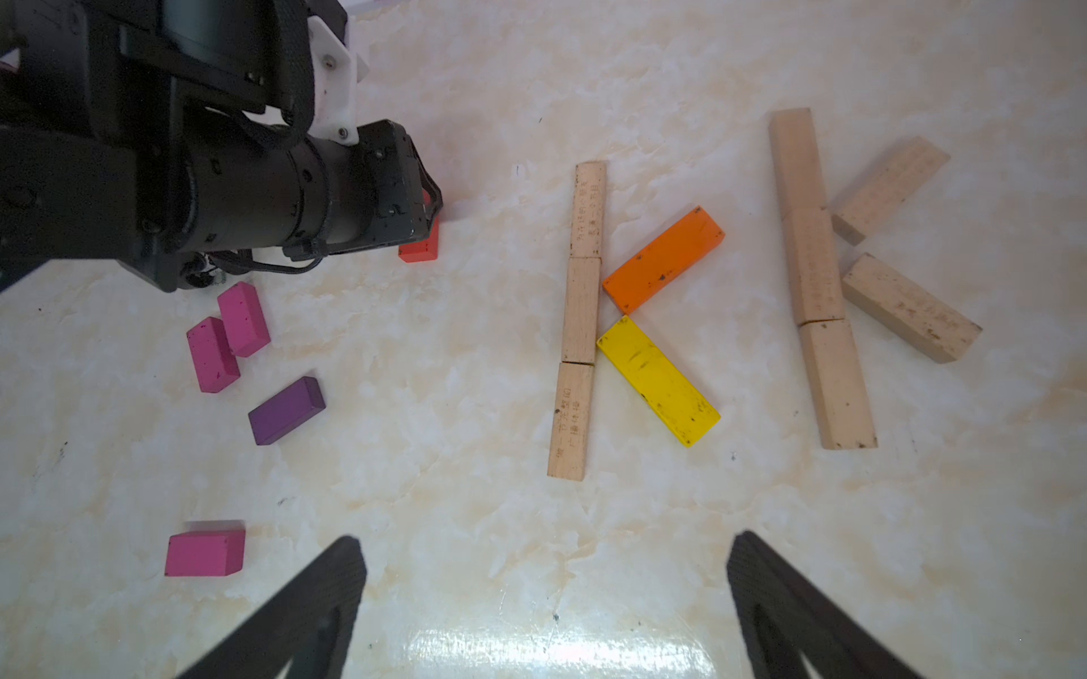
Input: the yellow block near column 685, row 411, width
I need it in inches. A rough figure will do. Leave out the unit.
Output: 1
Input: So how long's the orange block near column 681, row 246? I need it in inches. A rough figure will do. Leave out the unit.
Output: 4
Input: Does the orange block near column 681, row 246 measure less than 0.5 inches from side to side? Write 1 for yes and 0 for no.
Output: 0
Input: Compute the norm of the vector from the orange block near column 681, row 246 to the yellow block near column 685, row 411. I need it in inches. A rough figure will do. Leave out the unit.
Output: 4
